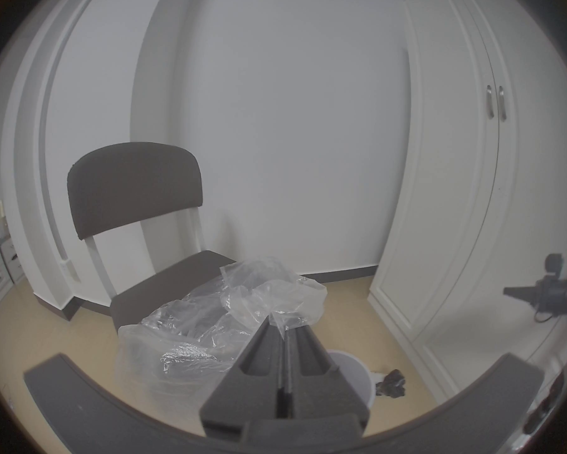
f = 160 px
What's the distance from my viewpoint to pixel 202,253 in cm? A rough figure will do. Return JSON.

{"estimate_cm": 53}

Along the viewing direction, how far away is pixel 360,221 in cm? A rough figure will do. Return JSON.

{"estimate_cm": 91}

Which is farther out, pixel 349,236 or pixel 285,178? Return JSON.

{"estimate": "pixel 349,236"}

Estimate, in the real 3D scene, the distance from pixel 285,178 to pixel 349,236. Use cm. A rough figure will do. Return JSON.

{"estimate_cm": 52}

Is pixel 330,184 or is pixel 351,359 the farther one from the camera? Return JSON.

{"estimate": "pixel 330,184"}

What distance separates pixel 223,201 from the camera in cm? A rough figure will do. Return JSON.

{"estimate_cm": 74}

